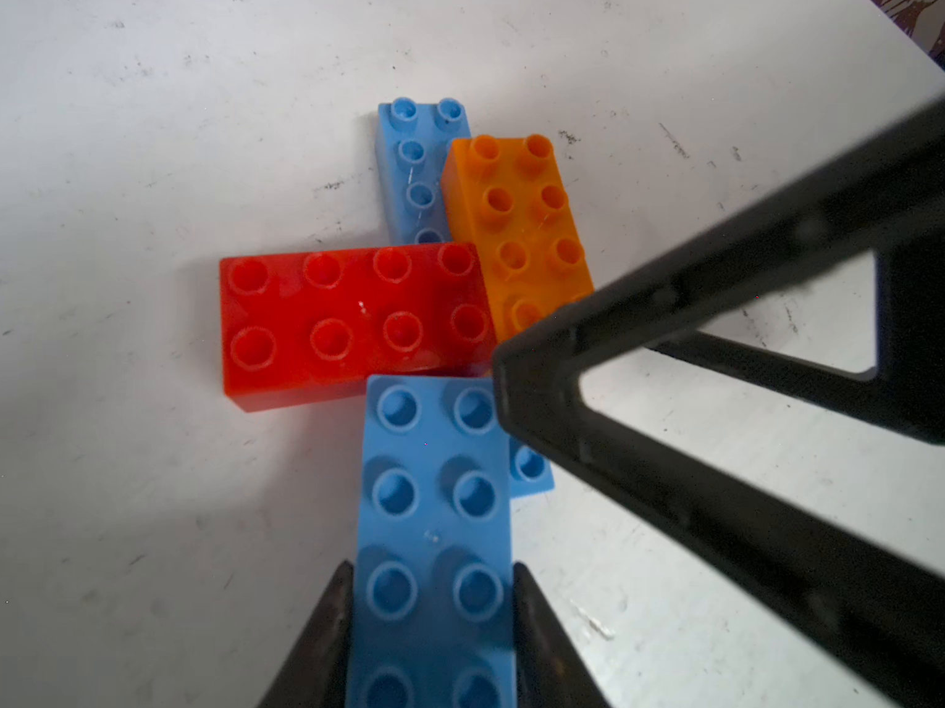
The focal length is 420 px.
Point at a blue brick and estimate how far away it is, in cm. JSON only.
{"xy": [434, 613], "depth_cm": 8.0}
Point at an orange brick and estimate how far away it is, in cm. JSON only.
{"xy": [504, 194], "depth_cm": 11.5}
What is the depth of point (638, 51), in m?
0.208
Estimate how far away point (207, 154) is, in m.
0.147
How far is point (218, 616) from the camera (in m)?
0.109
